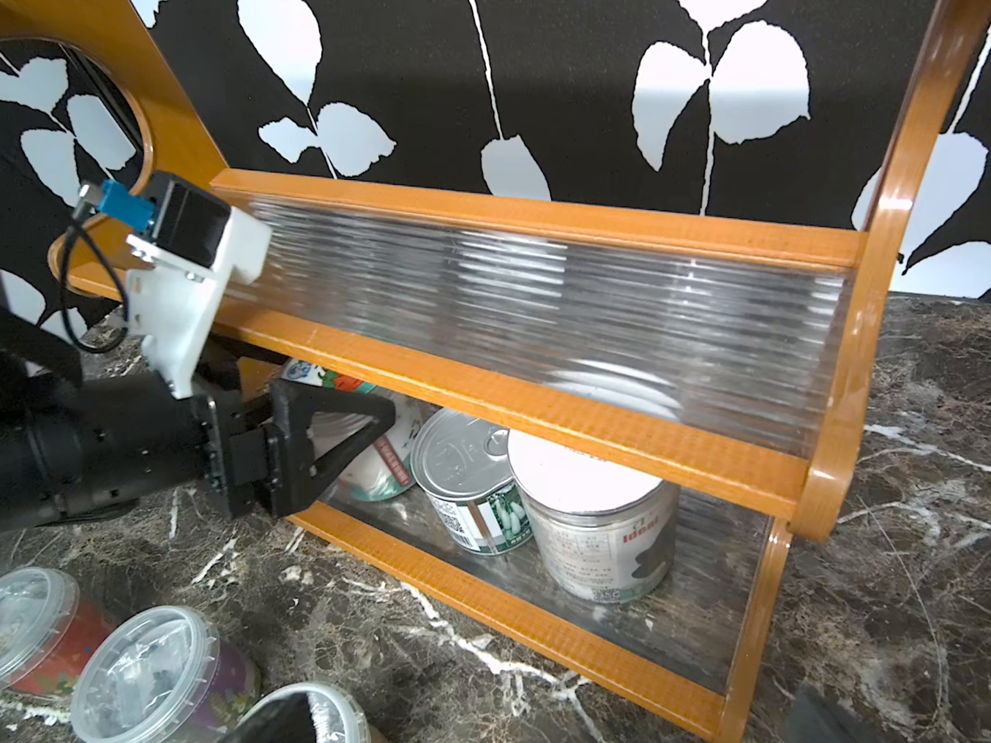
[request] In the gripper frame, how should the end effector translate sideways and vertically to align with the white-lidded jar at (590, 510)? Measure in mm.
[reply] Right: 19 millimeters / down: 32 millimeters.
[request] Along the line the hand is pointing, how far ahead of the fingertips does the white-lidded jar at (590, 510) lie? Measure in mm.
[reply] 112 millimeters.
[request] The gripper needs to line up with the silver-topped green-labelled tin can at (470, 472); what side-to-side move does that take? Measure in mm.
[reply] Left: 44 millimeters.
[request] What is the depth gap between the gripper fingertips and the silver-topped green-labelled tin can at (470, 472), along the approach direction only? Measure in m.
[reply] 0.184 meters.
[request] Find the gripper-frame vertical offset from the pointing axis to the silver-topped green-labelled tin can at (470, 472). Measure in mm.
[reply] Down: 56 millimeters.
